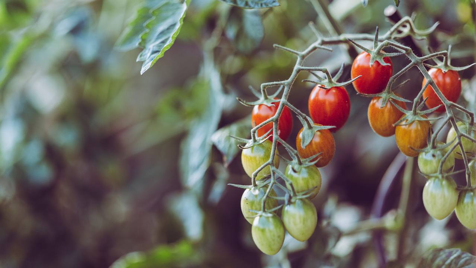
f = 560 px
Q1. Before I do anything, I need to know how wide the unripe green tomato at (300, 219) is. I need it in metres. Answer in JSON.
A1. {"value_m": 0.03}

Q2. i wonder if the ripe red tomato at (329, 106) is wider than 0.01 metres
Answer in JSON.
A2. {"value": true}

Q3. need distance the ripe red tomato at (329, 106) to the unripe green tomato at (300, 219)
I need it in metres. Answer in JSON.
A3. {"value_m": 0.08}

